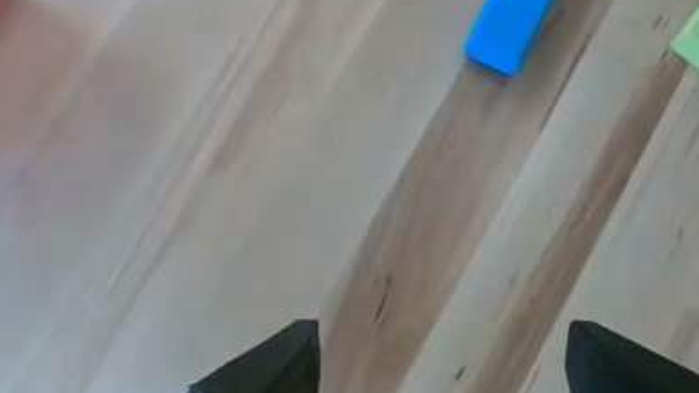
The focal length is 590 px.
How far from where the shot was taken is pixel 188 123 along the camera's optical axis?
10.13 inches

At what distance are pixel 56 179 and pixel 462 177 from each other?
0.170 m

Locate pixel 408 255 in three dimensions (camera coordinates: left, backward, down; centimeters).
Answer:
(-2.5, -24.6, 2.5)

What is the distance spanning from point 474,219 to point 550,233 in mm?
34

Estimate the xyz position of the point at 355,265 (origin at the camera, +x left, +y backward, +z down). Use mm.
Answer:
(-3, -246, 30)

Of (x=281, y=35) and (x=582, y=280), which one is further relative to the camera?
(x=281, y=35)

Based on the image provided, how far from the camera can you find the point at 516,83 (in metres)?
0.258

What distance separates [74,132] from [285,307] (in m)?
0.115

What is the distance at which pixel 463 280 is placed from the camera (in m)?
0.244

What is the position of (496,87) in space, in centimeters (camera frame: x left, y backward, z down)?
(-6.5, -25.8, -4.8)

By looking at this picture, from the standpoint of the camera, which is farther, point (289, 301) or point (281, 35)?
point (281, 35)

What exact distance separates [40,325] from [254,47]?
146 millimetres

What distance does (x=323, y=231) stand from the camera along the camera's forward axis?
24.8 cm

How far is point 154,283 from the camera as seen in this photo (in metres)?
0.246

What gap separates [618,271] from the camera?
0.243 metres

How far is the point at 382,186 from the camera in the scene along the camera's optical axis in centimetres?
25.1

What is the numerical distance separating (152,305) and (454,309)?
12.6cm

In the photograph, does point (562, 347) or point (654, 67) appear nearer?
point (562, 347)

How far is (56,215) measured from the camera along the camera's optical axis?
0.825ft

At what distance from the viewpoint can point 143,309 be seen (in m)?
0.244

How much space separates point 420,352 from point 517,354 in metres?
0.042
